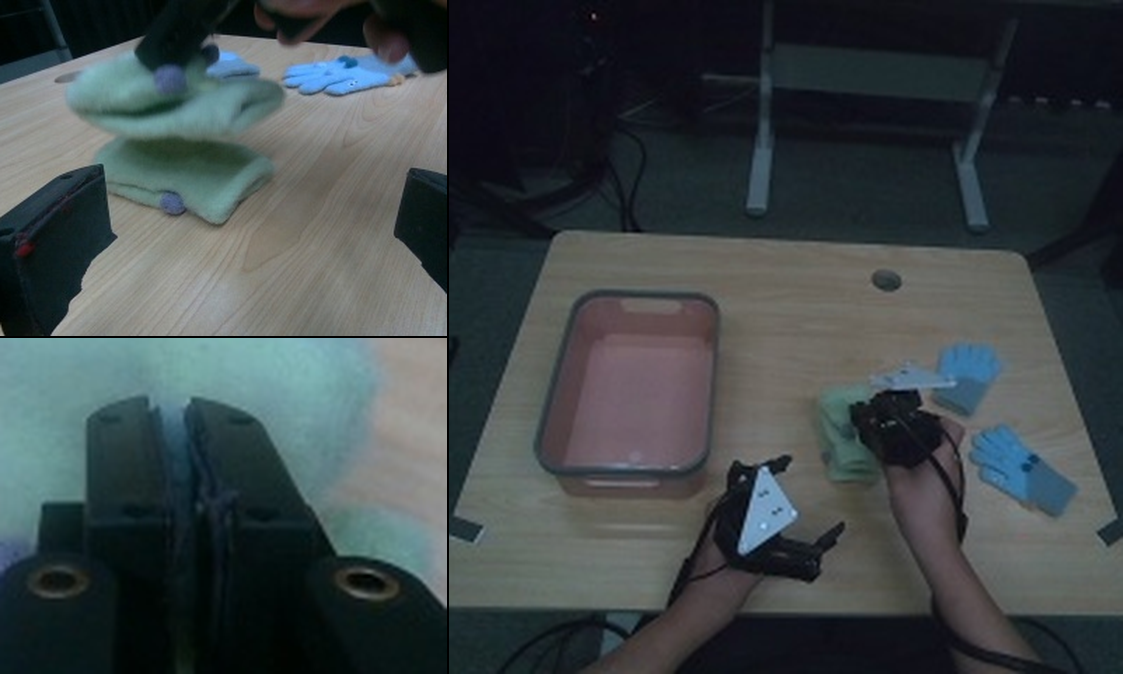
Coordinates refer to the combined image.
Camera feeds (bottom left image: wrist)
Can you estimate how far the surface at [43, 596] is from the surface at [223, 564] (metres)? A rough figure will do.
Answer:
Estimated: 0.02 m.
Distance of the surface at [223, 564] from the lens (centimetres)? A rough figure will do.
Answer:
About 8 cm.
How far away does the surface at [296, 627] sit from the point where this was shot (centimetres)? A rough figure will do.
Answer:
Approximately 8 cm.
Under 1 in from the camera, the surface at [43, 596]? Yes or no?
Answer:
no
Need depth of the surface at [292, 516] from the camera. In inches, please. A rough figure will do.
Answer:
The camera is 3 in from the surface at [292, 516].
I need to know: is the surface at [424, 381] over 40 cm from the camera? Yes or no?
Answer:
no
